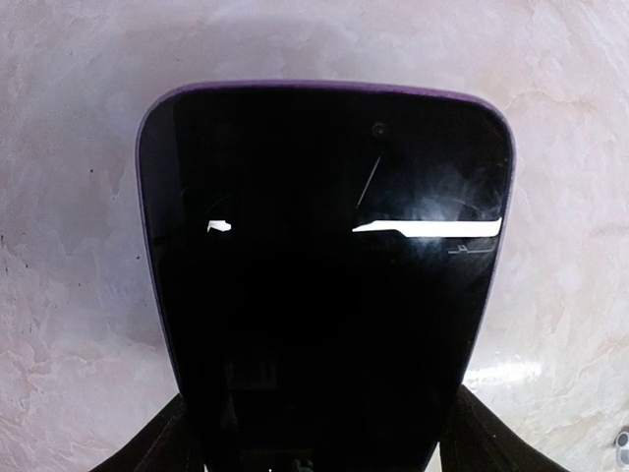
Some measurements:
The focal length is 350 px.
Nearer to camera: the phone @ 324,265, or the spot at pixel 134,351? The phone @ 324,265 is closer.
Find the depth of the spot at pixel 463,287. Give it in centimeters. 6.9 cm from the camera.
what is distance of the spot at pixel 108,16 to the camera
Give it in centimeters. Roughly 11.6 cm from the viewpoint.
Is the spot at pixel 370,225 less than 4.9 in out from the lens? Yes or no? yes
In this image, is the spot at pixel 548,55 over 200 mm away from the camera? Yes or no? no
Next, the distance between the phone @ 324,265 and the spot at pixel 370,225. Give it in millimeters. approx 11 mm
